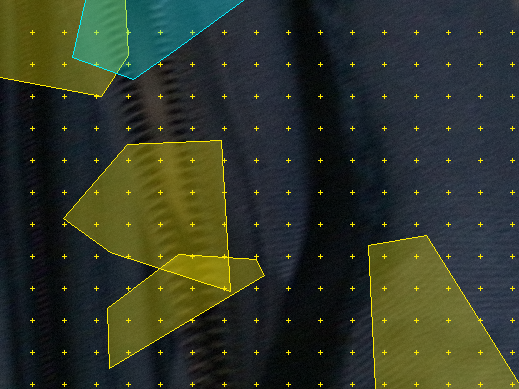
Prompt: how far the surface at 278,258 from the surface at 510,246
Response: 35 millimetres

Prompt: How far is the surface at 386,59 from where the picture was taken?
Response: 83 millimetres

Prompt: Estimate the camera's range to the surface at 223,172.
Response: 80 millimetres

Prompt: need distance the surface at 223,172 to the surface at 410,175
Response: 28 millimetres

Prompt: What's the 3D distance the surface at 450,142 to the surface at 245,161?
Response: 30 millimetres

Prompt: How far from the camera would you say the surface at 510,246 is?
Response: 82 millimetres

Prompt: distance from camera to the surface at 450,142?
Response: 81 millimetres

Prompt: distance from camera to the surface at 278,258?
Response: 81 millimetres

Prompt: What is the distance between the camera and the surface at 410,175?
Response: 82 millimetres

